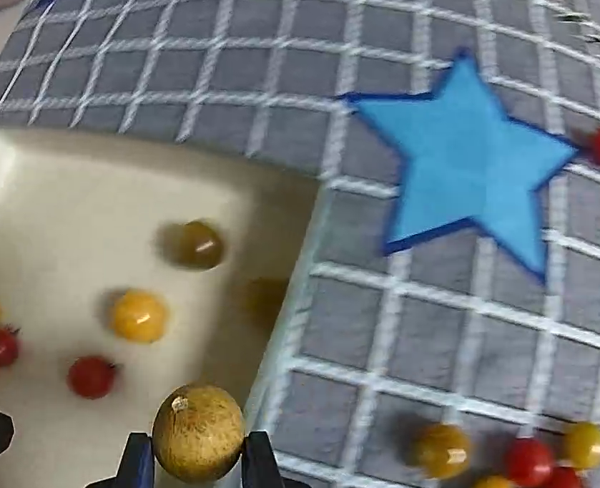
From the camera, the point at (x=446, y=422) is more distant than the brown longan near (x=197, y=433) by 7.4 centimeters.
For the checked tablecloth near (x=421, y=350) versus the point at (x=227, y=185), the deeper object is the point at (x=227, y=185).
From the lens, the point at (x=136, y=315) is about 17.5 centimeters away.
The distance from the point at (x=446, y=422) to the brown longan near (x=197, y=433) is 12.0 centimeters.
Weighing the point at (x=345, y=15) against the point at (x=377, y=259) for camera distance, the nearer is the point at (x=377, y=259).
